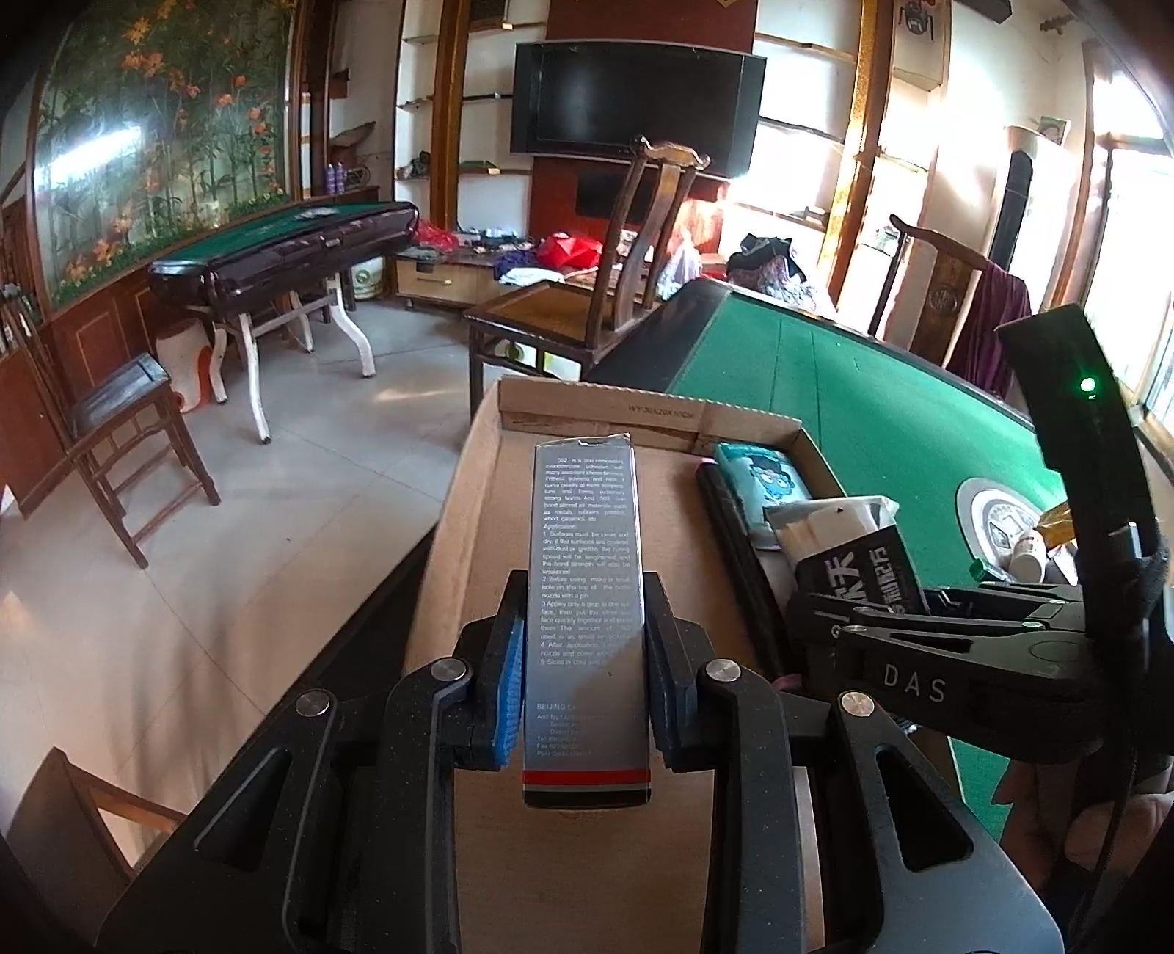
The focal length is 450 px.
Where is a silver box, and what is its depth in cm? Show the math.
Location: (585, 610)
Edges: (526, 624), (644, 620)
Span in pixels = √((644 - 526)² + (624 - 620)²) = 118 px
True span ≈ 2.6 cm
Depth = focal length · true span / span in pixels = 450 · 2.6 / 118 = 9.9 cm
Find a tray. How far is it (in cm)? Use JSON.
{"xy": [485, 529], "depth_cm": 22.0}
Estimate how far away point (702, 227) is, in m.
1.970
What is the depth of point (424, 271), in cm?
155.8
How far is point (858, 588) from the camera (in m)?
0.165
